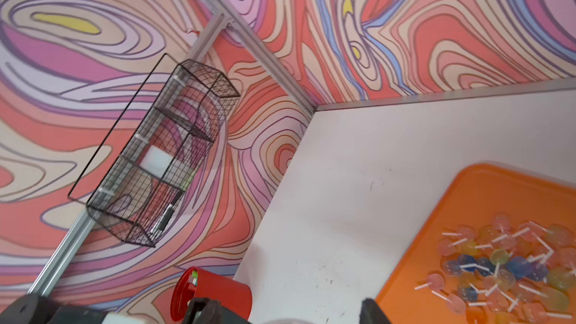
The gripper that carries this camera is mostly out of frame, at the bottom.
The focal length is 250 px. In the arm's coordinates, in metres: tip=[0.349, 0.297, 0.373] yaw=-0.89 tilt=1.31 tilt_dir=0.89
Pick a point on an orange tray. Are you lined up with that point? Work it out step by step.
Orange tray: at (492, 195)
Where the gripper would land if lowered vertically: (296, 314)
Error right in the image ≈ 0.113 m
Error up in the image ≈ 0.215 m
Image right, in the arm's axes = (cos(yaw), sin(yaw)) = (cos(-0.89), sin(-0.89)) = (0.629, -0.777)
Image up, in the arm's axes = (-sin(yaw), cos(yaw)) = (0.777, 0.629)
Move = error right × image right + error up × image up = 0.113 × (0.629, -0.777) + 0.215 × (0.777, 0.629) = (0.238, 0.047) m
Goal = tip + move = (0.349, 0.297) + (0.238, 0.047) = (0.587, 0.344) m
Distance to move = √(0.238² + 0.047²) = 0.243 m
Lined up (within 0.02 m)? 0.243 ≥ 0.02, so no
